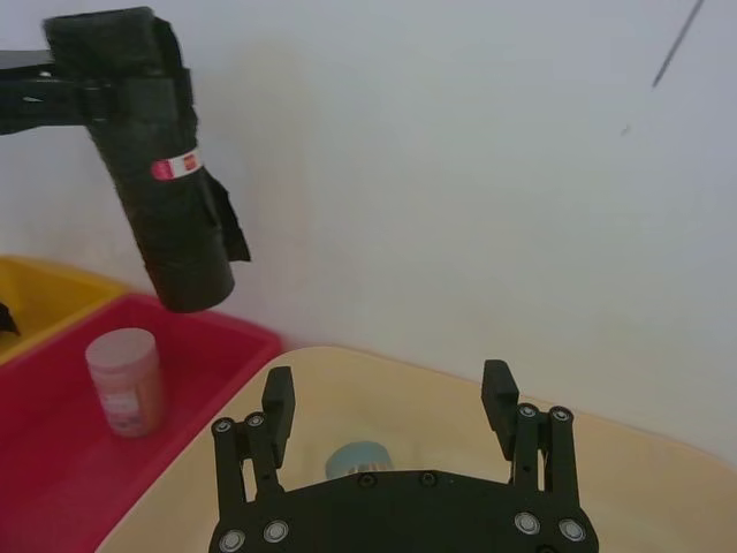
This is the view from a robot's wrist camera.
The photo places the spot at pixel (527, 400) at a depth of 14.0 in.
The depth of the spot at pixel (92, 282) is 18.3 in.
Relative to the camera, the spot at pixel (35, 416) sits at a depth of 14.7 in.
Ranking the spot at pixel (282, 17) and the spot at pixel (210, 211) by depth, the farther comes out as the spot at pixel (282, 17).
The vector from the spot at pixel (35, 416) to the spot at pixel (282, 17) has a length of 14.6 in.
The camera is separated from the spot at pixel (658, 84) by 9.5 in.
